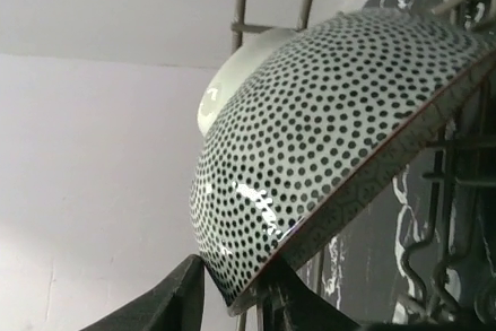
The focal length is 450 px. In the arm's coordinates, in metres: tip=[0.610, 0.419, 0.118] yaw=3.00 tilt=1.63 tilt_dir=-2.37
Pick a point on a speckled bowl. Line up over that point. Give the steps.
Speckled bowl: at (333, 128)
Spot straight below the gripper: (482, 283)
Error right in the picture ≈ 0.048 m (measured parallel to the ground, though from here the point appears left of the landing spot)
Error up in the picture ≈ -0.041 m (measured parallel to the ground, though from here the point appears above the landing spot)
Picture right, in the arm's axes = (cos(yaw), sin(yaw)) = (cos(3.00), sin(3.00)) = (-0.990, 0.141)
Picture up, in the arm's axes = (-sin(yaw), cos(yaw)) = (-0.141, -0.990)
Move = error right × picture right + error up × picture up = 0.048 × (-0.990, 0.141) + (-0.041) × (-0.141, -0.990) = (-0.042, 0.047) m
New position = tip + move = (0.610, 0.419) + (-0.042, 0.047) = (0.568, 0.466) m
Distance to move = √((-0.042)² + 0.047²) = 0.063 m
Lined up before moving (within 0.02 m)? 0.063 ≥ 0.02, so no
